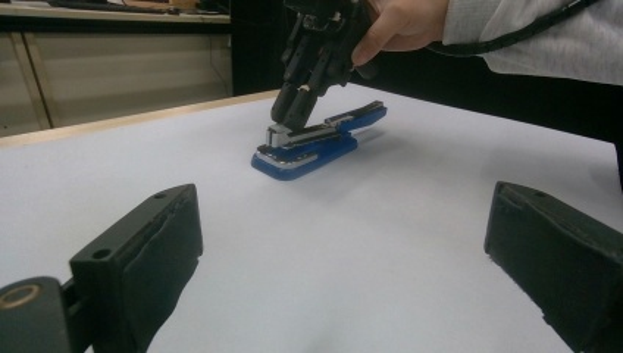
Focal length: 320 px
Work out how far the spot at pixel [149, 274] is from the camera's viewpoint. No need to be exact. Roughly 0.07 m
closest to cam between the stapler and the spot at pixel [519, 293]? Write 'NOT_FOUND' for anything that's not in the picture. The spot at pixel [519, 293]
